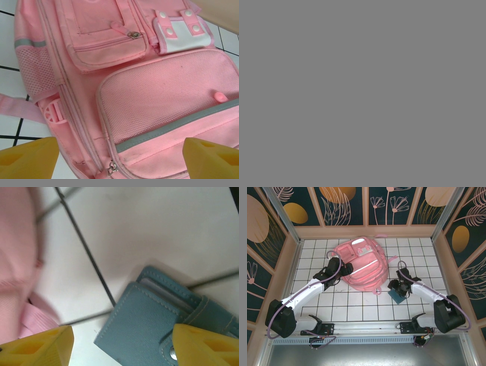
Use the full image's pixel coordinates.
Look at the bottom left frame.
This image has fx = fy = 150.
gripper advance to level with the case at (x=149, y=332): 1.3 centimeters
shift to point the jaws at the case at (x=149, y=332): 2.1 centimeters to the right, 1.4 centimeters down
